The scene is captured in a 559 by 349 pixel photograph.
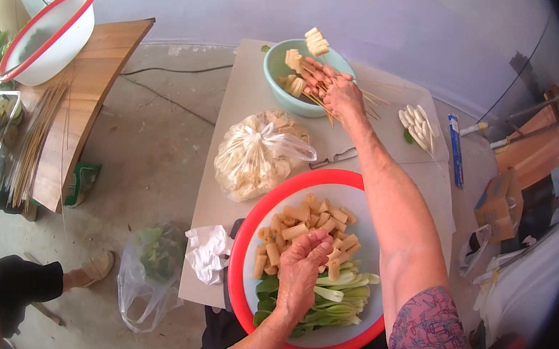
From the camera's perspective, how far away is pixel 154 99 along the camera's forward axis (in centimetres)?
83.5

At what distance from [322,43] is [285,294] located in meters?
0.488

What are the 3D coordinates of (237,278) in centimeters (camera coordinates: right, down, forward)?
(-6.4, 17.3, 33.2)

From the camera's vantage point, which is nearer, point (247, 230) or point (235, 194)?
point (247, 230)

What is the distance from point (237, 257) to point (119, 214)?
63.0cm

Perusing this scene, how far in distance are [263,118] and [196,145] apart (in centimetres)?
41.9

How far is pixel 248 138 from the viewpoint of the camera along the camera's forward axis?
1.471 ft

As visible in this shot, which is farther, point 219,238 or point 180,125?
point 180,125

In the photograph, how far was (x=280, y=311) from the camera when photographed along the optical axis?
0.249 metres

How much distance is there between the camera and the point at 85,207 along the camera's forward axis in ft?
2.157

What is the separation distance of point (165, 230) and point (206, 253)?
0.311 m

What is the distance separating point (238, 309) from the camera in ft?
1.015

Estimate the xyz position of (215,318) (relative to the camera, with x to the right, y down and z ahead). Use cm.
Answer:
(-11.7, 30.0, 37.0)

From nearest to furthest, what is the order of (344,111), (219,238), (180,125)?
1. (344,111)
2. (219,238)
3. (180,125)

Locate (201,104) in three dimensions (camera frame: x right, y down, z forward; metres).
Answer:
(-0.325, -0.297, 0.864)

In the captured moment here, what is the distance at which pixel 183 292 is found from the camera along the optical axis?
1.346 feet

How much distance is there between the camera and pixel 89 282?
519 millimetres

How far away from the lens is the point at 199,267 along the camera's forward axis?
42.2cm

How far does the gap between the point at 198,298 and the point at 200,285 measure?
0.036m

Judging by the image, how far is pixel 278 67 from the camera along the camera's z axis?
562mm

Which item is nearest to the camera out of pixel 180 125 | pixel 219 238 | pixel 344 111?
pixel 344 111

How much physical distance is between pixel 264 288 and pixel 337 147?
0.374 meters
